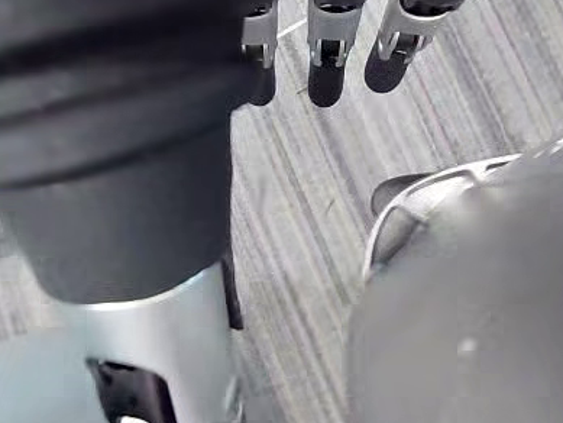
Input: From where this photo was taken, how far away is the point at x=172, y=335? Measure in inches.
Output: about 2.4in
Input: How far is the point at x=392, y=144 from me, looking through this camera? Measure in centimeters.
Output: about 59.2cm
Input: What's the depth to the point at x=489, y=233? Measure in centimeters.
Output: about 14.3cm
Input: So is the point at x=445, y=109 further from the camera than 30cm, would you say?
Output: yep
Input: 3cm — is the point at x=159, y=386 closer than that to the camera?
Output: nope
